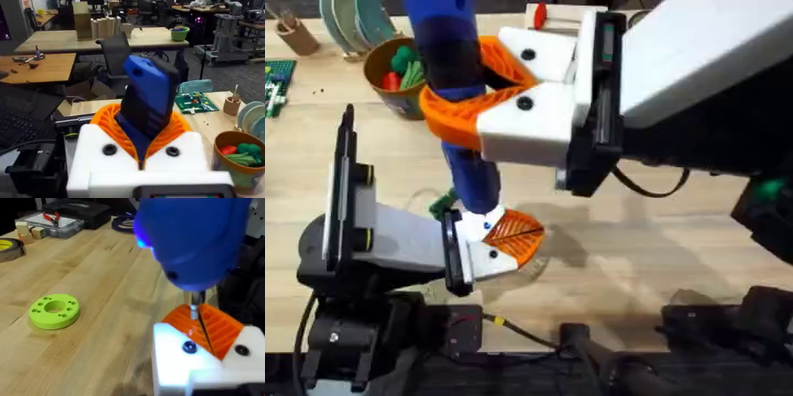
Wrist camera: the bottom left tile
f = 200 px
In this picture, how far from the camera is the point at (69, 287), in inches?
18.9 in.

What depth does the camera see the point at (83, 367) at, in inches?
12.3 in.

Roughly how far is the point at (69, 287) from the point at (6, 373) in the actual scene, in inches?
8.9 in.

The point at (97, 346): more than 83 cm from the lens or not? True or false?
False.

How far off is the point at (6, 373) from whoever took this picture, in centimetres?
29.9 cm.

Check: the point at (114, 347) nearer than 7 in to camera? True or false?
False.

